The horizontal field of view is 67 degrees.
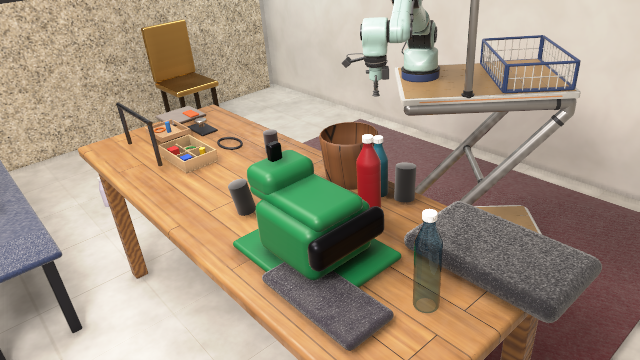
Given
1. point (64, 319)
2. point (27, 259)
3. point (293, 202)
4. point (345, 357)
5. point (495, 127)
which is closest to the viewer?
point (345, 357)

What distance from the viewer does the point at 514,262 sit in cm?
125.0

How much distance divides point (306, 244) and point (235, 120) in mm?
1371

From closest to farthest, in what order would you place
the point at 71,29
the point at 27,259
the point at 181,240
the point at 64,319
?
the point at 181,240, the point at 27,259, the point at 64,319, the point at 71,29

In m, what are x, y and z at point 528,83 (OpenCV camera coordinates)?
(0.853, -0.395, 1.968)

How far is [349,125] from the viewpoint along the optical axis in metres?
1.84

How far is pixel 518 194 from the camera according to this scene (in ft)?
10.03

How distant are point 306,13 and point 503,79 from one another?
121.63 inches

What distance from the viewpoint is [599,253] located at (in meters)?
2.50

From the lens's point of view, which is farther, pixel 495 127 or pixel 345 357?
pixel 495 127

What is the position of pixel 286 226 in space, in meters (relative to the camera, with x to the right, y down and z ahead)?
(-0.088, 0.123, 1.268)

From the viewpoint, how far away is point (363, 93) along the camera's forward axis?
4.43 metres

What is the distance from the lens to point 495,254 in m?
1.28

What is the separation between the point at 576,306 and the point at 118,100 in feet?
12.82

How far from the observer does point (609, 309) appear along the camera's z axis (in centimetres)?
216.8

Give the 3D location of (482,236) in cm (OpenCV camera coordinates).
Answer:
(45.8, 15.9, 135.7)

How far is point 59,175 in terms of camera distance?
382.8cm

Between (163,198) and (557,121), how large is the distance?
1.58 m

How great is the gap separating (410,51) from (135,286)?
1848 mm

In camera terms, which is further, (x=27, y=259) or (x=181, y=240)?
(x=27, y=259)

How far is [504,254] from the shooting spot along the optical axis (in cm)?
128.1

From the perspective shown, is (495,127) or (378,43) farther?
(495,127)

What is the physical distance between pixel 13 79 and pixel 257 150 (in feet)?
9.09
